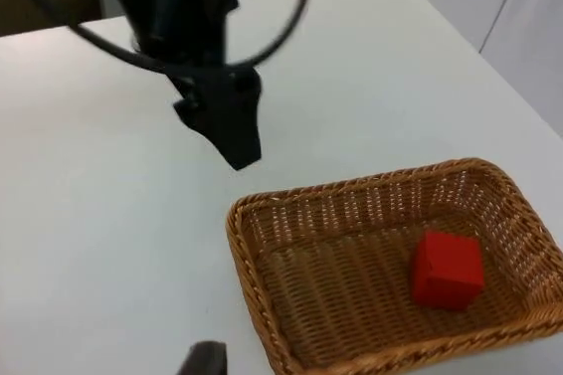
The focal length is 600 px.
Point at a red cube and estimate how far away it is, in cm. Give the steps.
Location: (447, 269)
Opposite edges: (443, 309), (453, 234)
Apparent span = √((453 − 443)² + (309 − 234)²) = 76 px
Actual span ≈ 7.1 cm
Distance from the camera = focal length × actual span / apparent span = 600 × 7.1 / 76 = 56.1 cm
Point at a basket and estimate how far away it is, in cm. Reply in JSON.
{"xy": [395, 262], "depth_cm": 60.3}
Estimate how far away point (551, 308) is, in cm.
54.8
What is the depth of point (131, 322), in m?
0.547
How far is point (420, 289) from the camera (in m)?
0.556
